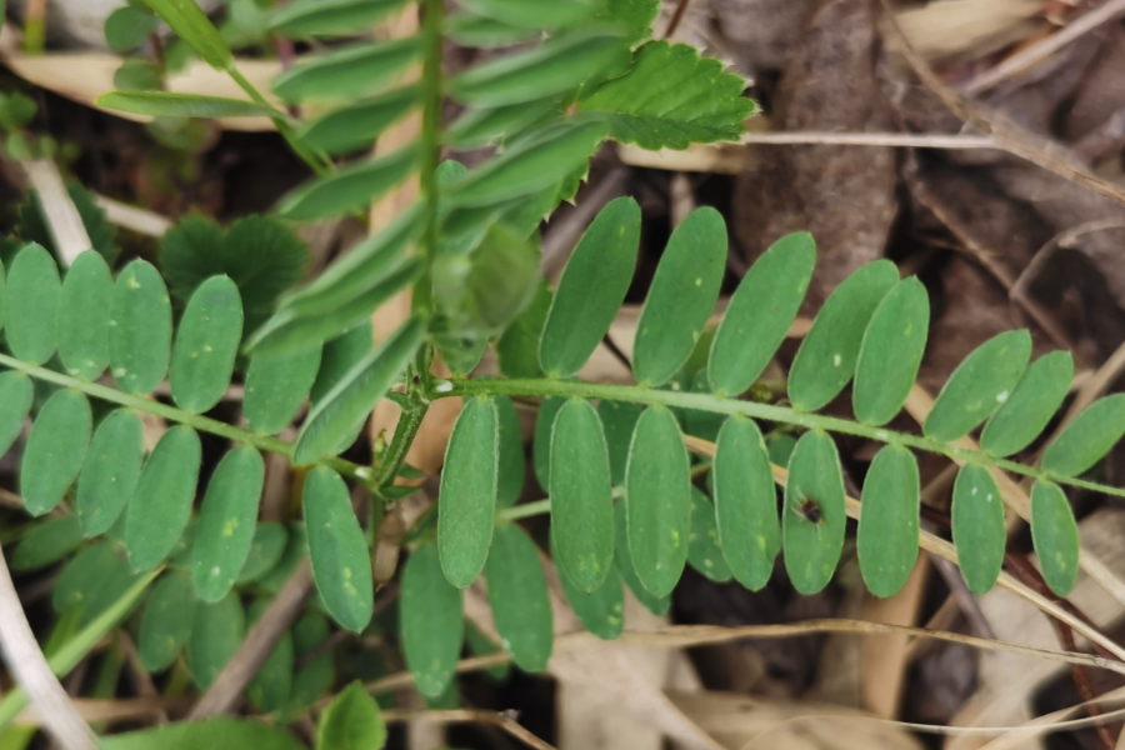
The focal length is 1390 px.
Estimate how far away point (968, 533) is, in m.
0.153
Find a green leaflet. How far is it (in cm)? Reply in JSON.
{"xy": [583, 496], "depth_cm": 14.7}
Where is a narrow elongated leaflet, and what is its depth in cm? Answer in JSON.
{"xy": [468, 491], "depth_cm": 14.3}
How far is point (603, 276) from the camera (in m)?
0.149
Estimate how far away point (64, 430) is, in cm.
15.3
